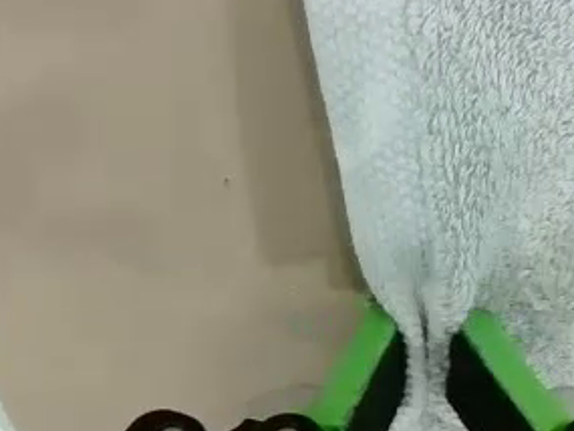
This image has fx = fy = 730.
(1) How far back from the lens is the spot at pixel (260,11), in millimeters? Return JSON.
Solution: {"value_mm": 121}
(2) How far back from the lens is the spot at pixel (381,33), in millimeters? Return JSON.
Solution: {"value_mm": 119}
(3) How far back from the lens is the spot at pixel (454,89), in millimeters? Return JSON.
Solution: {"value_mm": 121}
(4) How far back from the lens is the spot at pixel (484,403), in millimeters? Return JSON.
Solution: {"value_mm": 122}
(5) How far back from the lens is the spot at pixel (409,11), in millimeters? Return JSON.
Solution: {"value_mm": 116}
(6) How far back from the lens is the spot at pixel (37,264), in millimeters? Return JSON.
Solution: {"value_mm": 163}
